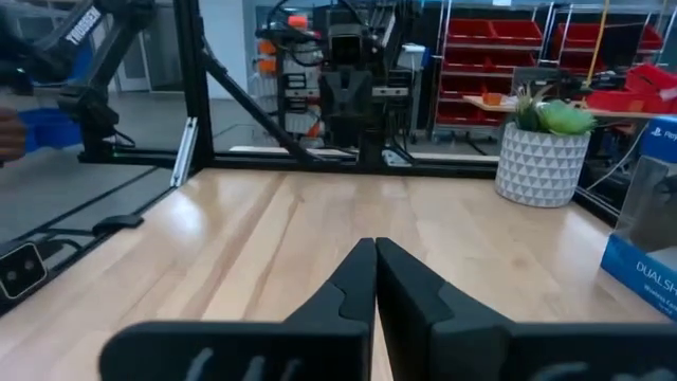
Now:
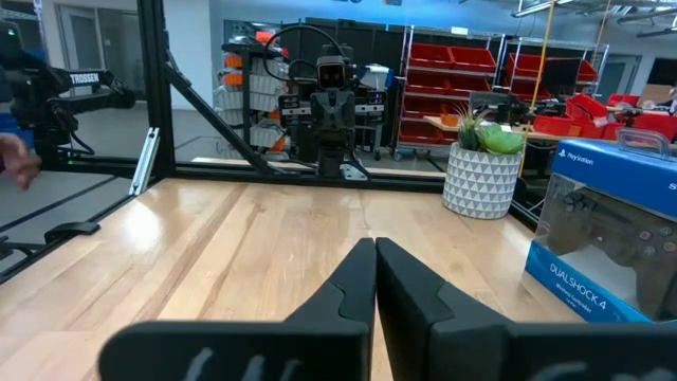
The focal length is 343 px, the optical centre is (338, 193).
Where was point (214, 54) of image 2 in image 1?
[247, 42]
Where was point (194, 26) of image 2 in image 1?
[227, 15]
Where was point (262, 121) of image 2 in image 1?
[297, 107]
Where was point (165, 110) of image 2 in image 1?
[202, 99]
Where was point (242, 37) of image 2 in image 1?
[275, 23]
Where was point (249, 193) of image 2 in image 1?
[288, 182]
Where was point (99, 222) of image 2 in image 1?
[143, 215]
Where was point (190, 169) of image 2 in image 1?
[229, 159]
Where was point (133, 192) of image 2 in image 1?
[174, 183]
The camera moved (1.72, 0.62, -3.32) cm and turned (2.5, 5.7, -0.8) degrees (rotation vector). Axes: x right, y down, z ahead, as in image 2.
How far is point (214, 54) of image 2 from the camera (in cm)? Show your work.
Same point in image 1: (247, 42)
Lens distortion: small
Corrected for the turn = (247, 42) rotated by (-2.5, -5.7, 0.8) degrees = (213, 54)
Parallax in x = 213 - 214 = -1 px, too small to triangulate
Depth by eye ~ 437.1 cm
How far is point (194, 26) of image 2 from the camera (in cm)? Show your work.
Same point in image 1: (227, 15)
Lens distortion: small
Corrected for the turn = (227, 15) rotated by (-2.5, -5.7, 0.8) degrees = (193, 26)
Parallax in x = 193 - 194 = -1 px, too small to triangulate
Depth by eye ~ 429.5 cm
